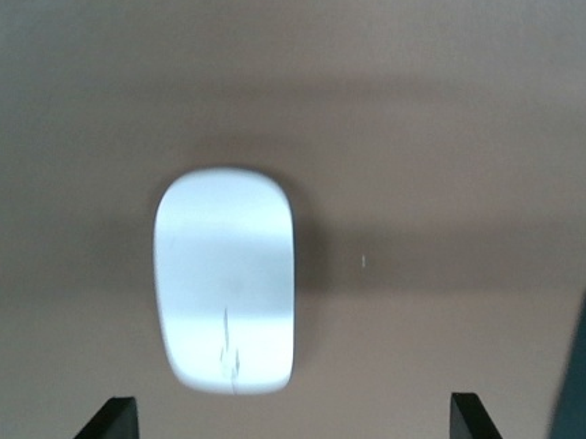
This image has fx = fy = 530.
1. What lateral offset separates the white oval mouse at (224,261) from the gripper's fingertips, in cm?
left by 3.4 centimeters
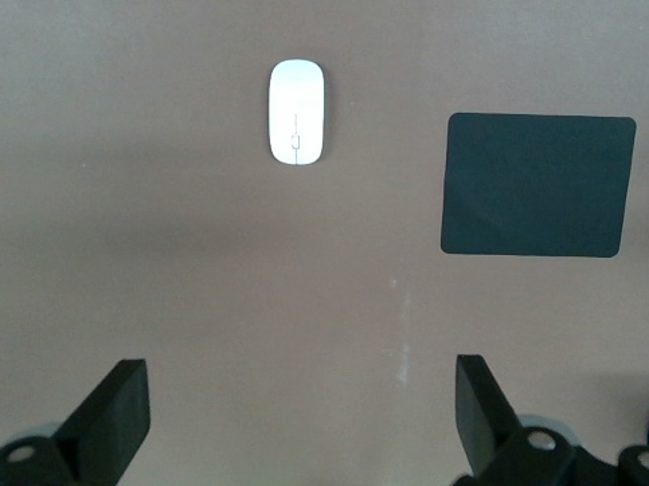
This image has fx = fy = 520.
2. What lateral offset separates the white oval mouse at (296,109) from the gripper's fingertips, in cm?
left by 3.4 centimeters
